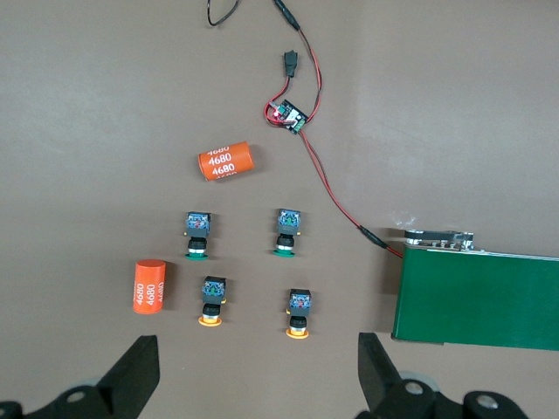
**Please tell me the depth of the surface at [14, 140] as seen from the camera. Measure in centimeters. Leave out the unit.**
55.3

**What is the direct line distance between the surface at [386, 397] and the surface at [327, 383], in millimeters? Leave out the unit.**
577

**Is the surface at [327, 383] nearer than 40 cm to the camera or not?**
No.

